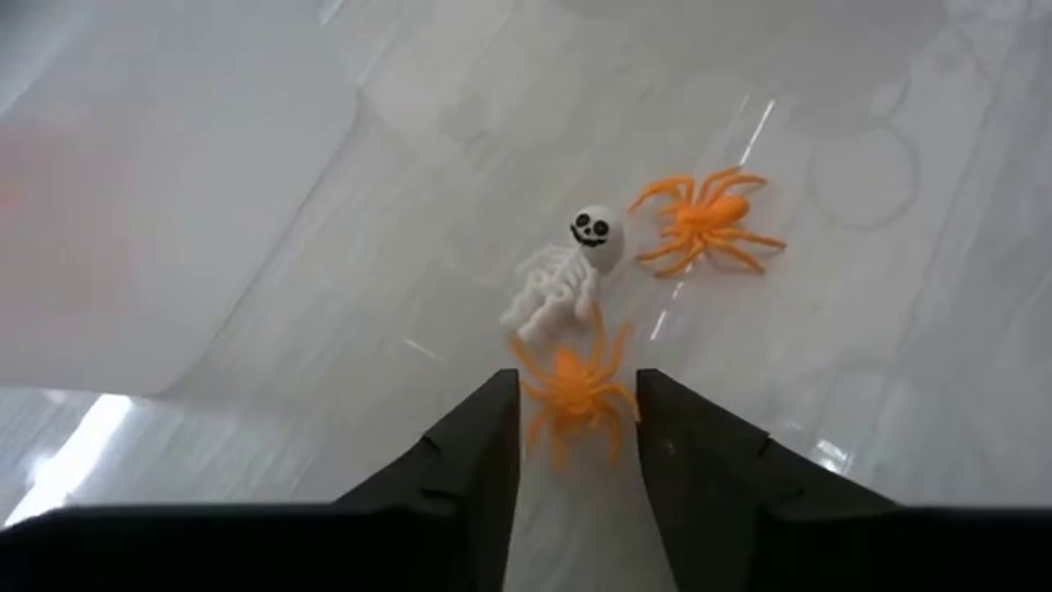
Please, the length of the tiny white skeleton located at (567, 272)? (Unit: centimeters) Reply in plain English.
Roughly 3.4 cm at its longest.
Checking: how far is the small orange spider located at (574, 387) from my camera right now? (Unit: centimeters) Reply in plain English.
Close to 11.4 cm.
How far from the camera would you say the tiny white skeleton located at (567, 272) is? (Unit: centimeters) Reply in plain English.
Looks like 11.4 cm.
